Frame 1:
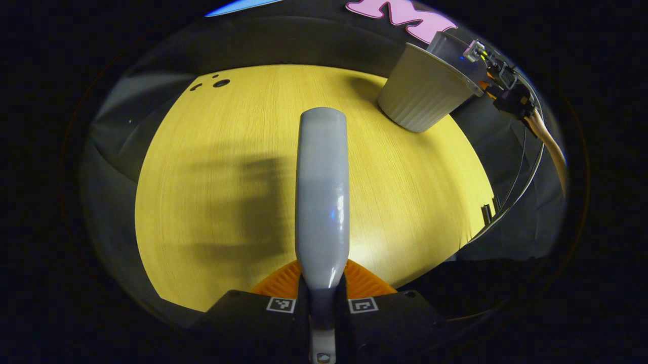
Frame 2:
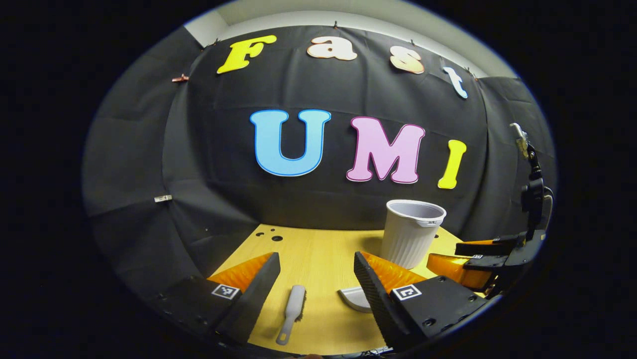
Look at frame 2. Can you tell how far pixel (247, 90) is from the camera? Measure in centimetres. 53.2 centimetres
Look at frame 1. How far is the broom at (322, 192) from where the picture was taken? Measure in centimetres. 10.6 centimetres
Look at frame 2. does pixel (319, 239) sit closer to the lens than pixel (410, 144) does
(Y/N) N
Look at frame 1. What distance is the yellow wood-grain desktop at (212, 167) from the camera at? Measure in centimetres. 23.7 centimetres
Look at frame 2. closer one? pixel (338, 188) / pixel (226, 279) pixel (226, 279)
